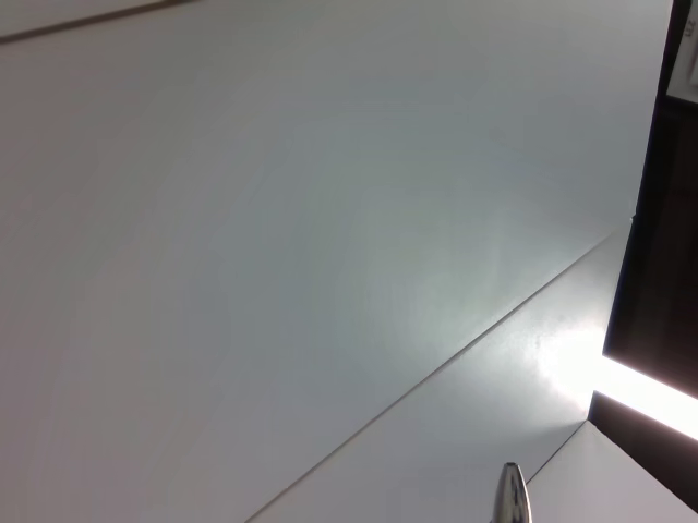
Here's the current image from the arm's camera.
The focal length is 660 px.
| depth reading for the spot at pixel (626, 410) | 326.1 centimeters |
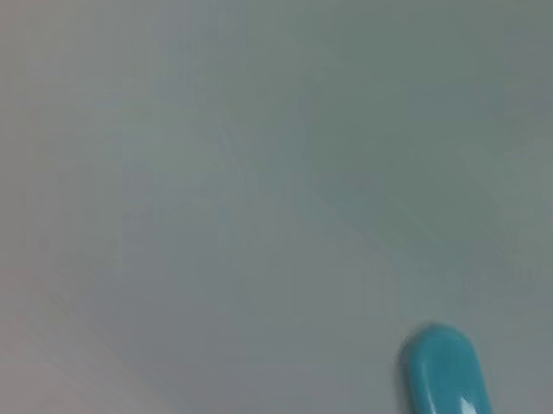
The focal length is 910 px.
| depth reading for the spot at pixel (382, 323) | 19.8 centimeters |
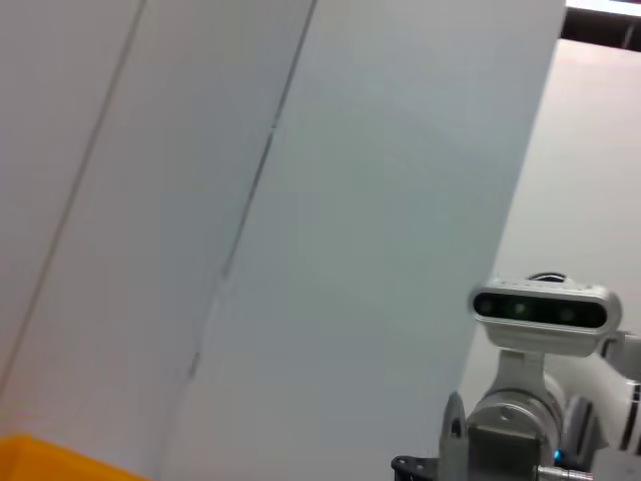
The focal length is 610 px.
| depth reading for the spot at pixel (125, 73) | 56.7 centimeters |
